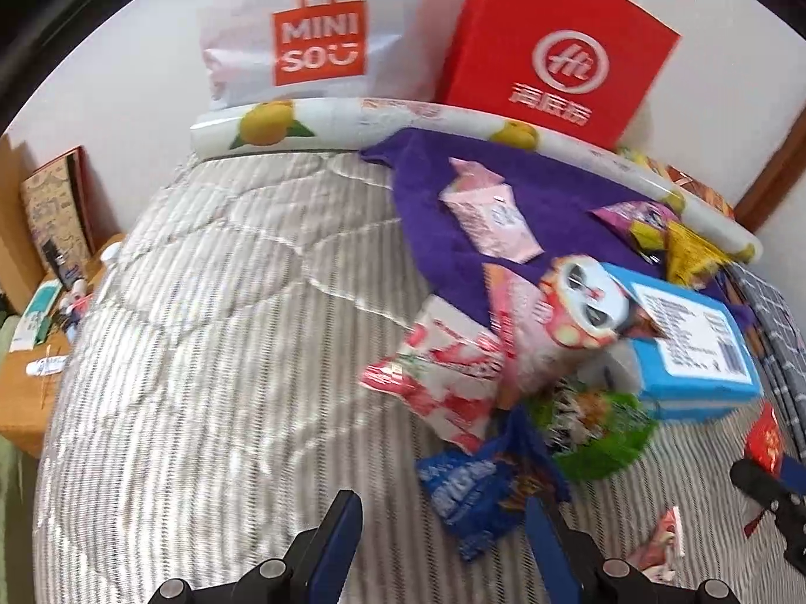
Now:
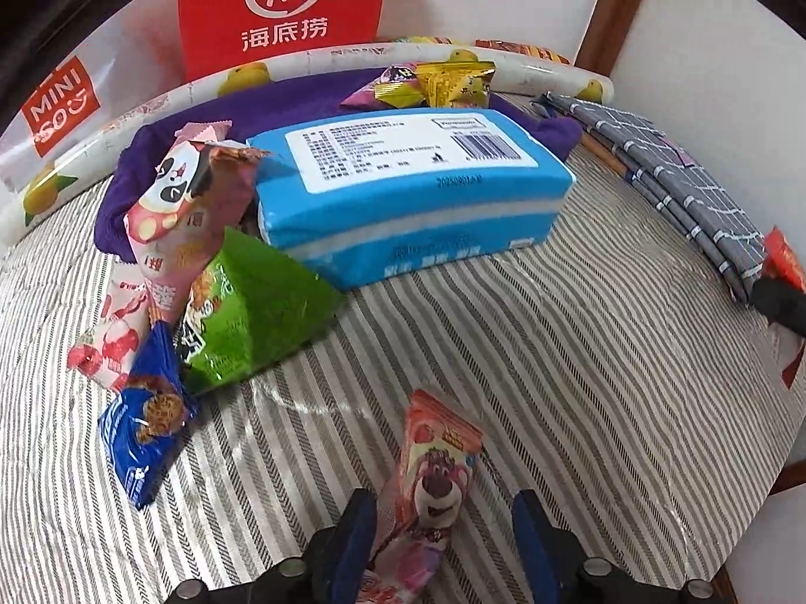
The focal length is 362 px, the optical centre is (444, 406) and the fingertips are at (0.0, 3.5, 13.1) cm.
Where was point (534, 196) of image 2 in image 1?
[739, 399]
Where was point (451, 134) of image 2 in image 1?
[717, 338]
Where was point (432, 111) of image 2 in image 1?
[701, 301]
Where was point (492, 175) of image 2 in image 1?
[734, 388]
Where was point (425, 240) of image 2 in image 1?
[683, 411]
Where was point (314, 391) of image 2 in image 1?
[610, 503]
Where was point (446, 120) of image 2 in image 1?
[711, 318]
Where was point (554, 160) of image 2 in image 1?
[756, 375]
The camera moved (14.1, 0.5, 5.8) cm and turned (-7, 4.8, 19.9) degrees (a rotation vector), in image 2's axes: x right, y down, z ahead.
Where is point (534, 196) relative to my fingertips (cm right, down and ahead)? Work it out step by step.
Match in image 1: (739, 399)
Lens distortion: too large to triangulate
Estimated depth: about 15.9 cm
Right of the camera: about 4.7 cm
Down from the camera: about -10.8 cm
From the fingertips = (right, down, depth) - fingertips = (4.7, -10.8, 15.9) - (0.0, 3.5, 13.1) = (4.7, -14.3, 2.8) cm
Is that point where the fingertips would close? no
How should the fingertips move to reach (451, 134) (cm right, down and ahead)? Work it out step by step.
Match in image 1: (717, 338)
Lens distortion: too large to triangulate
Estimated depth: about 14.4 cm
Right of the camera: about 0.4 cm
Down from the camera: about -13.7 cm
From the fingertips = (right, down, depth) - fingertips = (0.4, -13.7, 14.4) - (0.0, 3.5, 13.1) = (0.4, -17.2, 1.3) cm
Is that point where the fingertips would close? no
